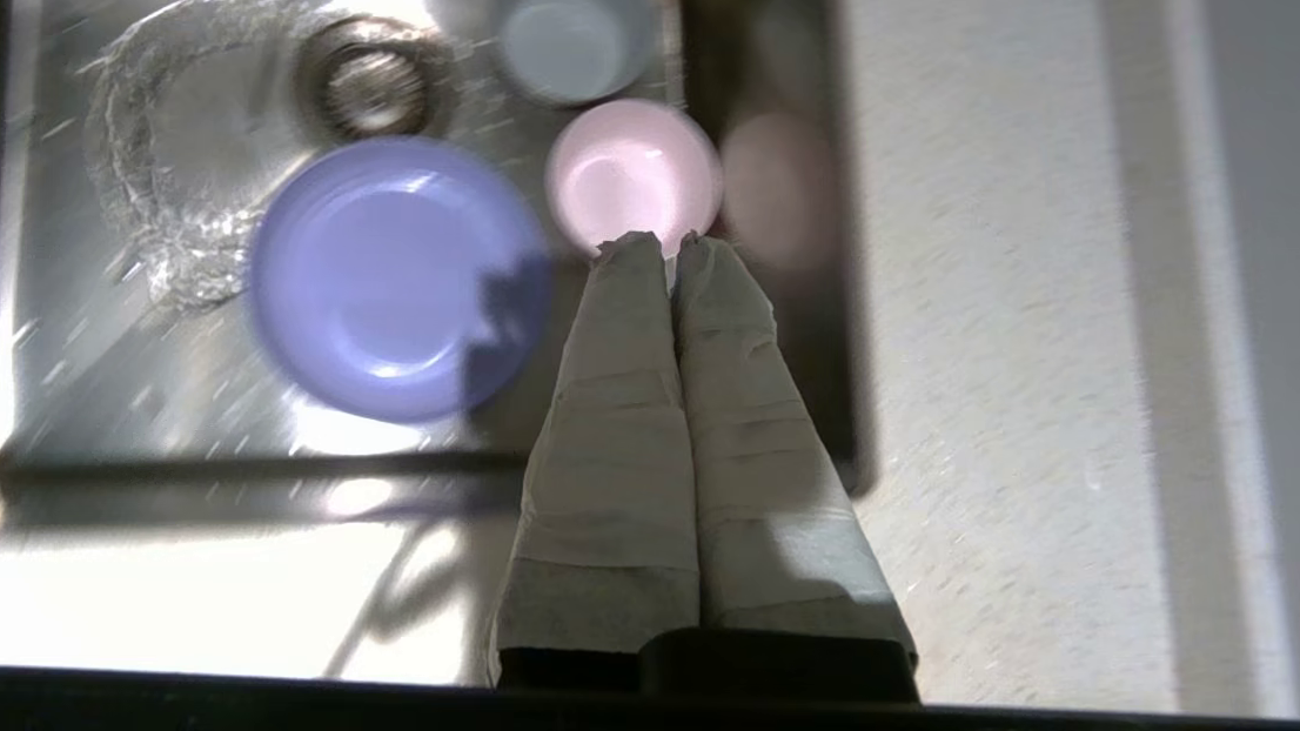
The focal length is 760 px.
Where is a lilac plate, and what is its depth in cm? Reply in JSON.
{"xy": [397, 265], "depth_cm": 53.5}
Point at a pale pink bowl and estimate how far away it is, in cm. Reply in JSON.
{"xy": [632, 162], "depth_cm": 57.1}
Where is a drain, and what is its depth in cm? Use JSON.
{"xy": [372, 68], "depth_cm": 55.7}
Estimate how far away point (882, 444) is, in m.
0.36
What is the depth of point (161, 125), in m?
0.52
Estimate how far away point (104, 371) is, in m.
0.49
